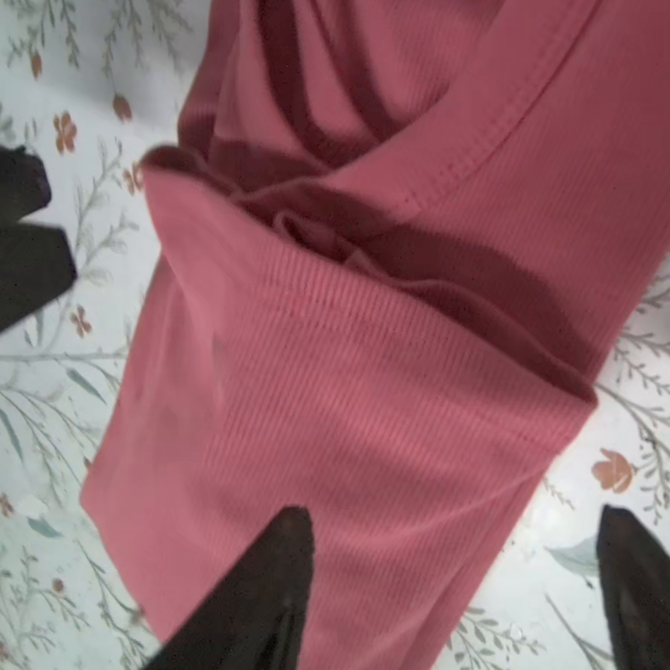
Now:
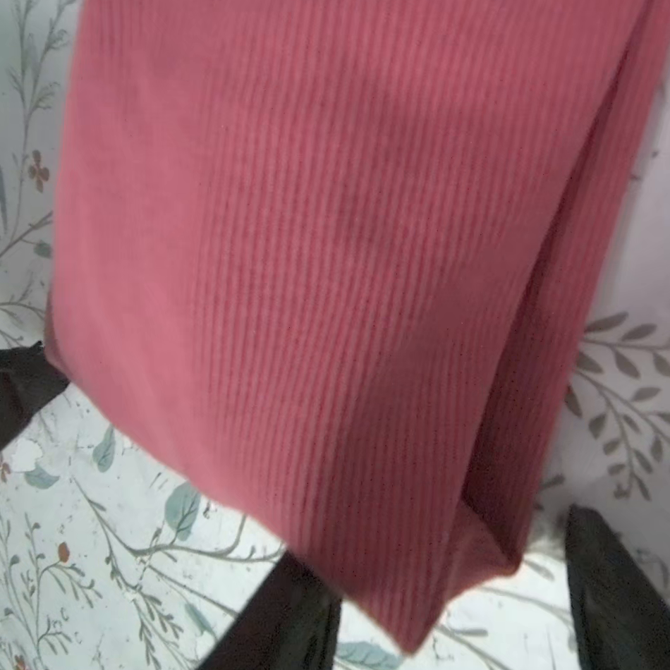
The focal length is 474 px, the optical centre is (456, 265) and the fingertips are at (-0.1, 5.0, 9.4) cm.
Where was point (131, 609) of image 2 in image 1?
[116, 643]
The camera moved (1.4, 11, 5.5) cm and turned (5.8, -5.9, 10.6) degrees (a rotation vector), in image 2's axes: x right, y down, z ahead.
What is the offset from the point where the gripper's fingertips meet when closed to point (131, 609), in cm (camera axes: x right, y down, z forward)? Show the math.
Match in image 1: (116, 643)
Lens distortion: small, but non-square pixels can throw off triangulation
Depth ≈ 18.4 cm
Right of the camera ≈ -12.7 cm
Down from the camera ≈ 12.6 cm
Offset = (right, down, depth) - fingertips = (-12.7, 12.6, 18.4) - (-0.1, 5.0, 9.4) = (-12.6, 7.6, 9.0) cm
Between the fingers? no
